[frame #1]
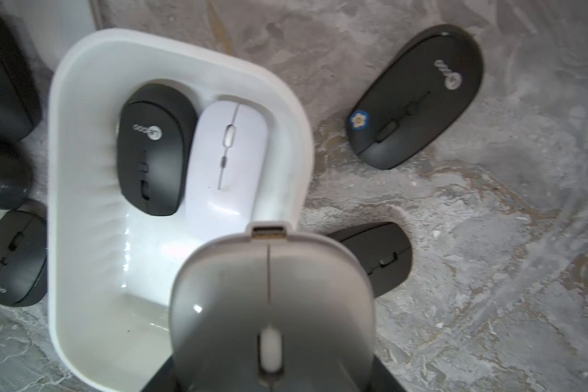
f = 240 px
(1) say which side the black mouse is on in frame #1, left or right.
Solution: Right.
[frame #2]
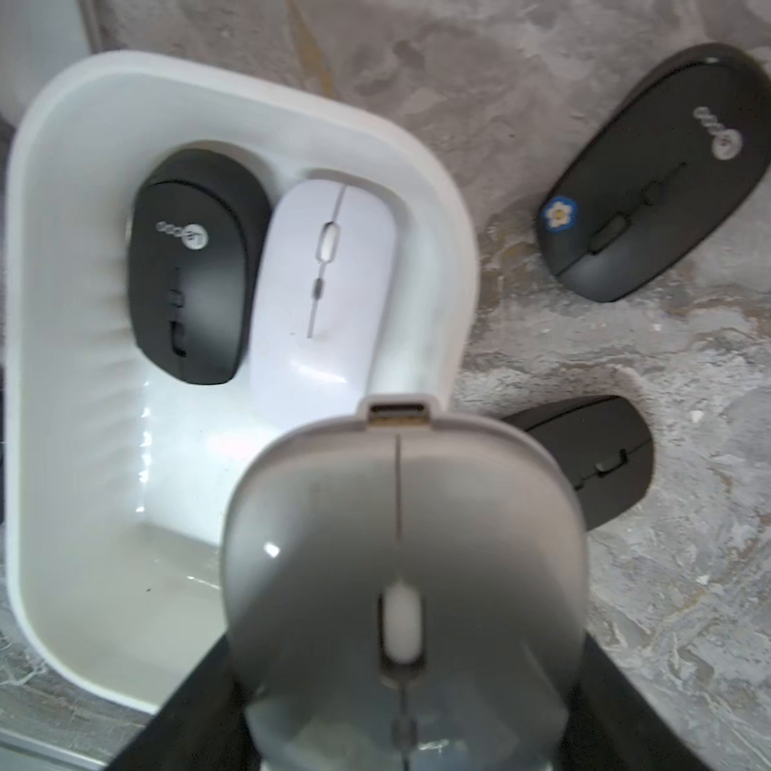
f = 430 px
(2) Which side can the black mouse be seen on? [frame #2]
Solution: Right.
